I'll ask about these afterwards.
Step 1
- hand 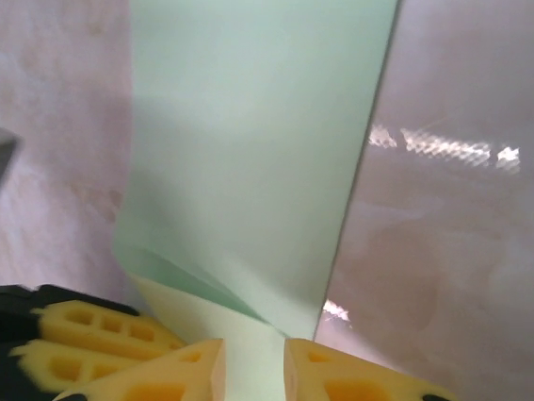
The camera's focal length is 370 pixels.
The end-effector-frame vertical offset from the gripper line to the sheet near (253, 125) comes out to 49 millimetres up.
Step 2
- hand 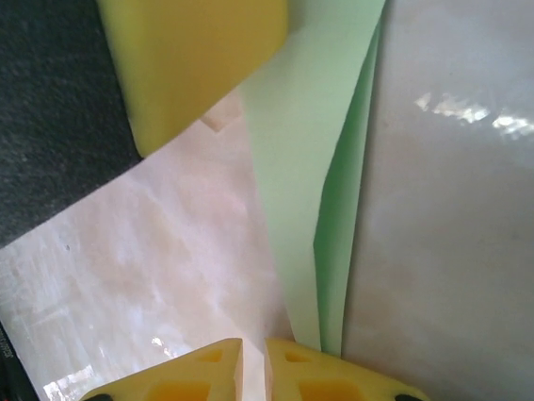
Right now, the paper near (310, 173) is 48 millimetres from the gripper tips.
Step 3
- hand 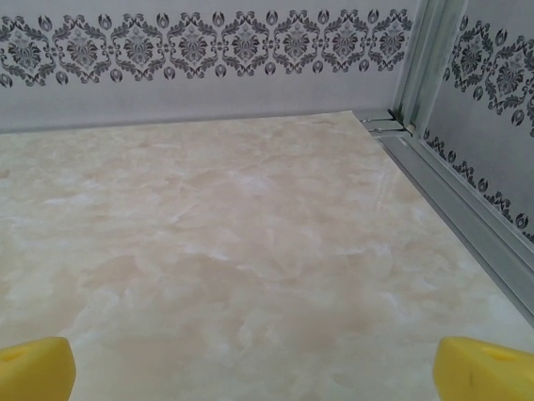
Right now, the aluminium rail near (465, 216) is 315 millimetres from the gripper tips.
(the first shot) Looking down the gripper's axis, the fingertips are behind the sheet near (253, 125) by 39 millimetres.
